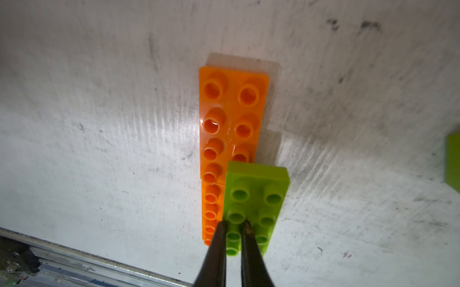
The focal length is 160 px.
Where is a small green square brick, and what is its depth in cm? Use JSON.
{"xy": [256, 183], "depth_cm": 8.0}
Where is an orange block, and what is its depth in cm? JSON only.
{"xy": [232, 91], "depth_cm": 7.5}
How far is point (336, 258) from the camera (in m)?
0.144
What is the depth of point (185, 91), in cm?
9.0
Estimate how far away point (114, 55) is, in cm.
8.5
